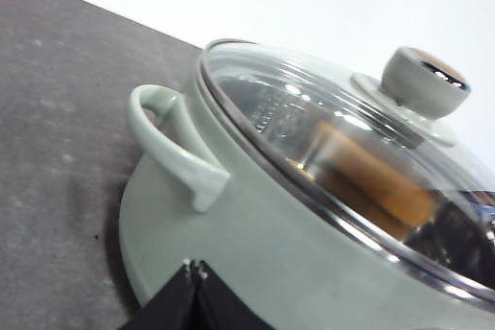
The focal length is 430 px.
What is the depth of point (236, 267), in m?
0.196
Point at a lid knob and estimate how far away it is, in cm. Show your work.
Location: (419, 81)
Edge pixels: (388, 64), (458, 104)
Span in the image = sqrt((458 - 388)^2 + (104 - 64)^2) = 81 px
Physical span ≈ 4.3 cm
Depth = focal length * physical span / span in the image = 430 * 4.3 / 81 = 22.8 cm
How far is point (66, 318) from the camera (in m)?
0.243
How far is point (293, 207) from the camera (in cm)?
17.6
